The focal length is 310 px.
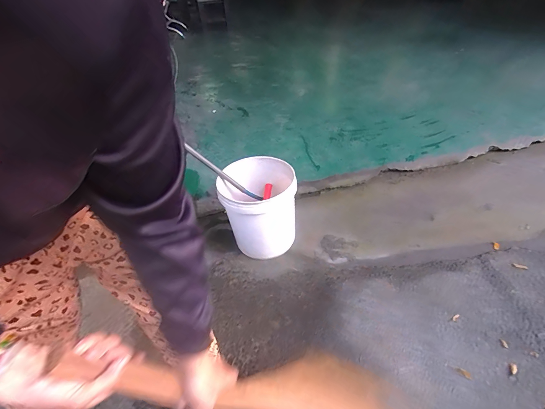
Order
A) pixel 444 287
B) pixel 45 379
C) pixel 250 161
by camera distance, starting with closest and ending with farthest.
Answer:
pixel 45 379
pixel 444 287
pixel 250 161

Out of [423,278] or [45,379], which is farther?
[423,278]

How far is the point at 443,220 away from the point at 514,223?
0.323 meters

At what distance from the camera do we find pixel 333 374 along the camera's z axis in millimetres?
818

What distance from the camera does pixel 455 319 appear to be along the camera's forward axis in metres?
1.015

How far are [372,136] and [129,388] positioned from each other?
5.858ft

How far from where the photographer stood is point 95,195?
30.0cm

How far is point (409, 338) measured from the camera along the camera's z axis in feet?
3.240

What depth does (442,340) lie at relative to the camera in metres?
0.965

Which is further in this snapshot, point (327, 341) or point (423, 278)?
point (423, 278)

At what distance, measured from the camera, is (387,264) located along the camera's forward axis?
4.040ft

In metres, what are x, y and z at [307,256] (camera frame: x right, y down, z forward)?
(0.154, 0.224, 1.303)

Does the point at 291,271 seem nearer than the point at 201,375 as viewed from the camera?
No

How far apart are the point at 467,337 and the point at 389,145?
1.146 metres

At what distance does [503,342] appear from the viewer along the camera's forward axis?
934mm

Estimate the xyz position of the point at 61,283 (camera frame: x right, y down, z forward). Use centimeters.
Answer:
(-31.8, 12.0, 50.6)

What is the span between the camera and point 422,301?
42.82 inches

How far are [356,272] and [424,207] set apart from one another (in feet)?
1.857

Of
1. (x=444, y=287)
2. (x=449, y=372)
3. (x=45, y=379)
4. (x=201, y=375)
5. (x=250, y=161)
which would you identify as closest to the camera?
(x=45, y=379)

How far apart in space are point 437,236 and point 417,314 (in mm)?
443

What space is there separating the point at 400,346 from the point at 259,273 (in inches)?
23.45

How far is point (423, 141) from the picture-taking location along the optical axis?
1.818 m

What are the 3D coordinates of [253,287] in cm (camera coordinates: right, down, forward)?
(-6.9, 33.3, 123.9)
